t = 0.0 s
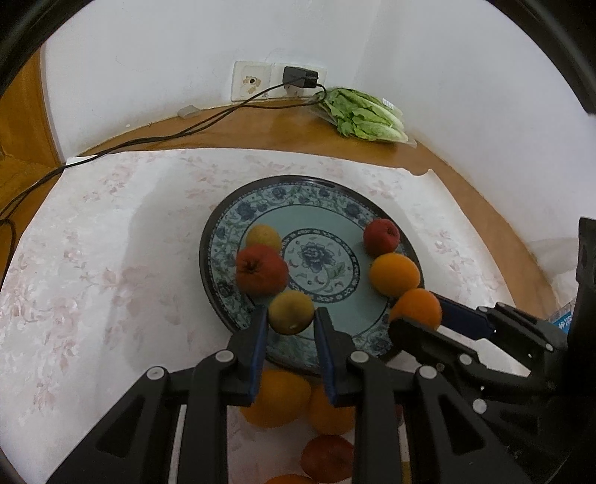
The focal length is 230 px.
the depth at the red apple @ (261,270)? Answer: approximately 125 millimeters
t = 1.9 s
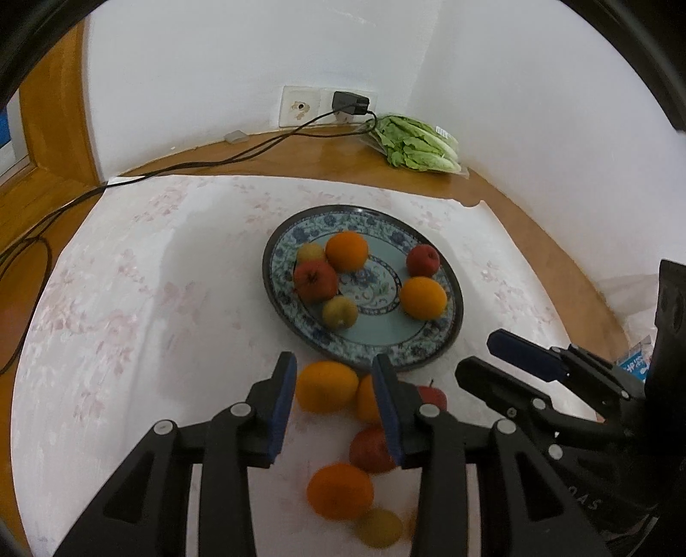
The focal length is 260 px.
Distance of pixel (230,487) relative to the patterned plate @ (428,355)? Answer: approximately 162 millimeters
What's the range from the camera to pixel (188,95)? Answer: approximately 262 millimeters
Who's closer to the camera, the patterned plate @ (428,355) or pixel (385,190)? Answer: the patterned plate @ (428,355)
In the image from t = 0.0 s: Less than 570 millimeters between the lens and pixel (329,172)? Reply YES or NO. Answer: YES
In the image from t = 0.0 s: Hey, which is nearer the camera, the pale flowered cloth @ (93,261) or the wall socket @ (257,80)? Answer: the pale flowered cloth
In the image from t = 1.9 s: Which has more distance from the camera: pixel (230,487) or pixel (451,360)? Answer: pixel (451,360)
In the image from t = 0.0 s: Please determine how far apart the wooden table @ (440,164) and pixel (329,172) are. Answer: approximately 392 millimeters
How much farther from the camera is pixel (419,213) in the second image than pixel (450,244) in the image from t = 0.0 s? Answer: 94 millimeters
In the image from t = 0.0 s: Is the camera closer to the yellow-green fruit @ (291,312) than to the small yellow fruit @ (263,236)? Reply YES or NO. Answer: YES
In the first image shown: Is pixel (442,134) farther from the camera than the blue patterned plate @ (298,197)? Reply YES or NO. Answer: YES
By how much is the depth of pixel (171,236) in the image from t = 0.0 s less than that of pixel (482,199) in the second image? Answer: 283 millimeters
